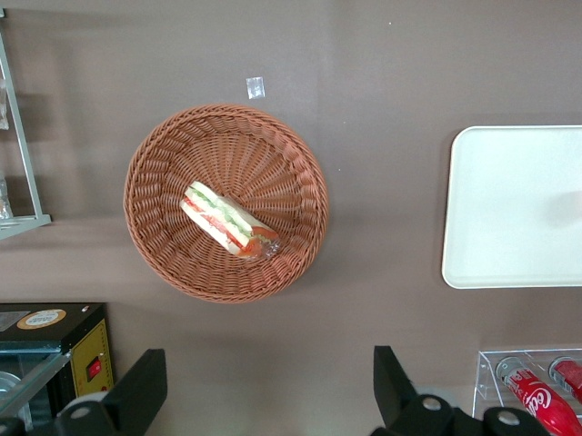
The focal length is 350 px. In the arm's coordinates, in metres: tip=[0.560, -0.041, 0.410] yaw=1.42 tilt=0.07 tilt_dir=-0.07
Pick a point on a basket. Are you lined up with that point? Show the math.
Basket: at (265, 150)
Going straight down, the gripper lands at: (282, 196)
Offset right in the image ≈ -0.025 m
Offset up in the image ≈ 0.071 m
Image right, in the arm's axes = (cos(yaw), sin(yaw)) = (cos(1.42), sin(1.42)) = (0.150, 0.989)
Image up, in the arm's axes = (-sin(yaw), cos(yaw)) = (-0.989, 0.150)
Move = offset right × image right + offset up × image up = -0.025 × (0.150, 0.989) + 0.071 × (-0.989, 0.150) = (-0.074, -0.014) m
Goal = tip + move = (0.560, -0.041) + (-0.074, -0.014) = (0.486, -0.055) m
Distance to move = √((-0.074)² + (-0.014)²) = 0.075 m
Lined up (within 0.02 m)? 0.075 ≥ 0.02, so no
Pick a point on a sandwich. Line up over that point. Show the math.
Sandwich: at (228, 221)
Going straight down, the gripper lands at: (282, 196)
Offset right in the image ≈ -0.070 m
Offset up in the image ≈ -0.018 m
Image right, in the arm's axes = (cos(yaw), sin(yaw)) = (cos(1.42), sin(1.42)) = (0.150, 0.989)
Image up, in the arm's axes = (-sin(yaw), cos(yaw)) = (-0.989, 0.150)
Move = offset right × image right + offset up × image up = -0.070 × (0.150, 0.989) + (-0.018) × (-0.989, 0.150) = (0.007, -0.072) m
Goal = tip + move = (0.560, -0.041) + (0.007, -0.072) = (0.567, -0.113) m
Distance to move = √(0.007² + (-0.072)²) = 0.072 m
Lined up before the move (within 0.02 m)? 0.072 ≥ 0.02, so no
